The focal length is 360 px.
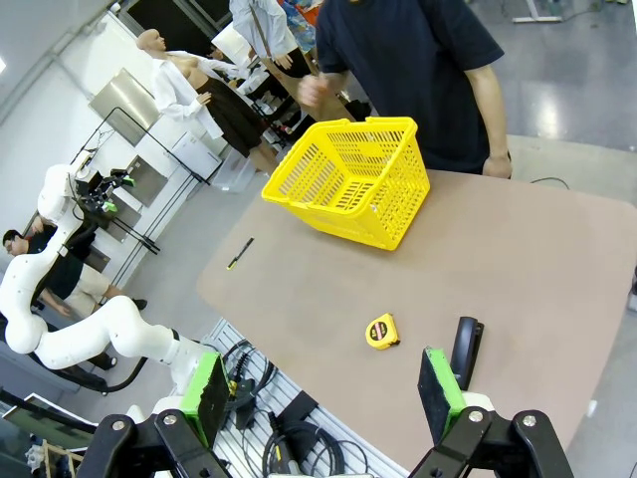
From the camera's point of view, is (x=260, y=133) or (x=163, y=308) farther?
(x=163, y=308)

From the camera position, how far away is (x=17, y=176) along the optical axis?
312.0 centimetres

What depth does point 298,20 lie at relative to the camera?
2272mm

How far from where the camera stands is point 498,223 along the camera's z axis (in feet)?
2.16

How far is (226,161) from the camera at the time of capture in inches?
159.01

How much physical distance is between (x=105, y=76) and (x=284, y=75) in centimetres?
294.7

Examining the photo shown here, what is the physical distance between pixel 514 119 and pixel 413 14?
5.706 feet

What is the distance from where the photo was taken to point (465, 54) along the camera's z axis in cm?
67.8

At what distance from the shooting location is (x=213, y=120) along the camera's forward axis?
2302mm

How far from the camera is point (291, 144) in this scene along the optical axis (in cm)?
341.3

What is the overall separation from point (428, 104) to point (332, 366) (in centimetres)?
65.5

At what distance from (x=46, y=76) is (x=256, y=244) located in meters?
4.11

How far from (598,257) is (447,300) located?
0.30 metres

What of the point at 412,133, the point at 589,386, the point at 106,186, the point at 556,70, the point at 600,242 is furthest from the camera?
the point at 556,70

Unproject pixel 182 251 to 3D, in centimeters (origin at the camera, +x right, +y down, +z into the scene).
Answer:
(-145.2, 6.0, 366.2)

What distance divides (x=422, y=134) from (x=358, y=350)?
0.59 m

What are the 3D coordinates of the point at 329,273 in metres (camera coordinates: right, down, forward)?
(0.027, 0.066, 0.869)

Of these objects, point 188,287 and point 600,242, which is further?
point 188,287

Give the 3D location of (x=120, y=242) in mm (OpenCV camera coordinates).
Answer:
(-2517, -42, 4118)

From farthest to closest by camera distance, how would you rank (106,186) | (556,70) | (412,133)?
(556,70) > (106,186) > (412,133)

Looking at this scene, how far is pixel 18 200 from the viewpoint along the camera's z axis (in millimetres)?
3187

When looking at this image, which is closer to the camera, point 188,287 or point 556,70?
point 556,70

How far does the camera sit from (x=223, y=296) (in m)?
1.09
